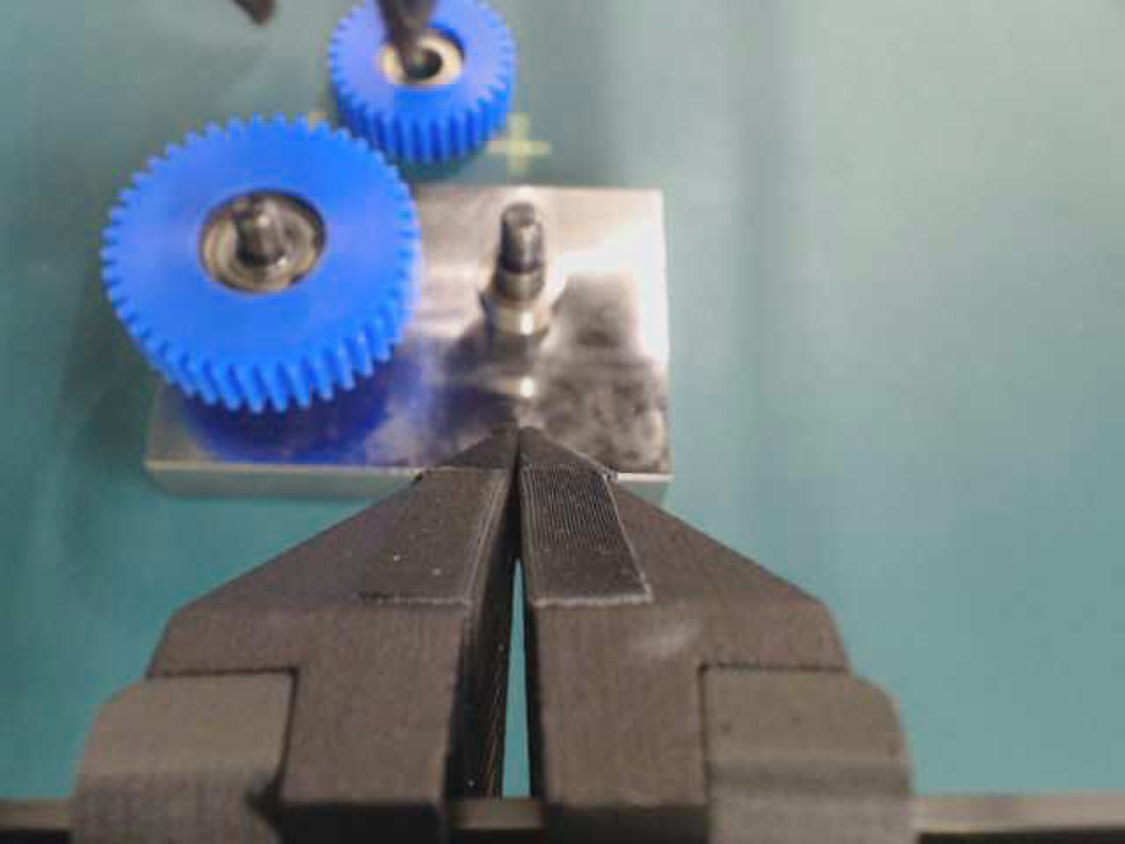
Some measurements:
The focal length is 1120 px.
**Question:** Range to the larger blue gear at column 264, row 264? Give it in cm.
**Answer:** I'd say 28.0cm.

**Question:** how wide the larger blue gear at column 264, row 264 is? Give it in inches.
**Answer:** 3.1in or so.

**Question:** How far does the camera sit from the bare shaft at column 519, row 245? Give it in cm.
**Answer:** About 26.9cm.

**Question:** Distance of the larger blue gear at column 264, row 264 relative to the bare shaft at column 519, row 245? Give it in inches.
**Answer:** They're about 2.6in apart.

